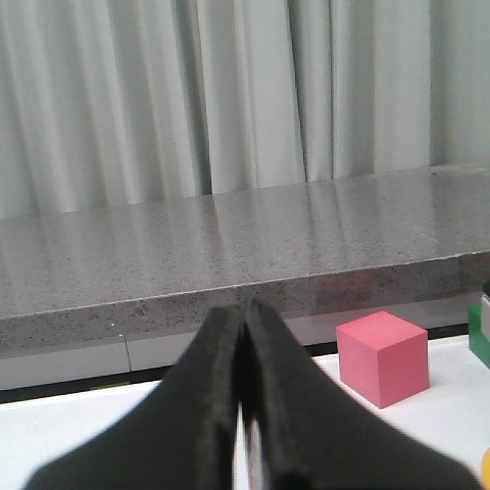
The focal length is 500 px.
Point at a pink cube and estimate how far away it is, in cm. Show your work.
Location: (381, 347)
Edges: (379, 311), (388, 404)
Span in pixels = sqrt((388 - 379)**2 + (404 - 311)**2) = 93 px
Physical span ~ 9.2 cm
Distance from the camera = focal length * physical span / span in pixels = 500 * 9.2 / 93 = 49.5 cm
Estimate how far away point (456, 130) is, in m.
1.233
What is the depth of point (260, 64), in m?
1.127
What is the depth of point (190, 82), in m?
1.151
